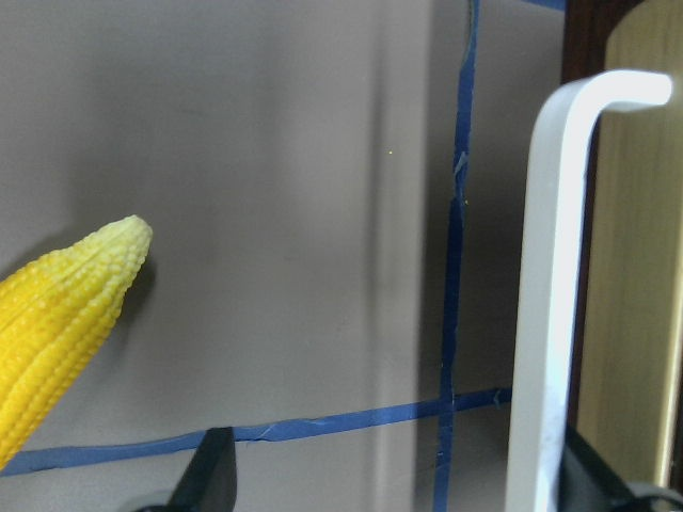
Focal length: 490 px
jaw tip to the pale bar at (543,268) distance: 3.0 in
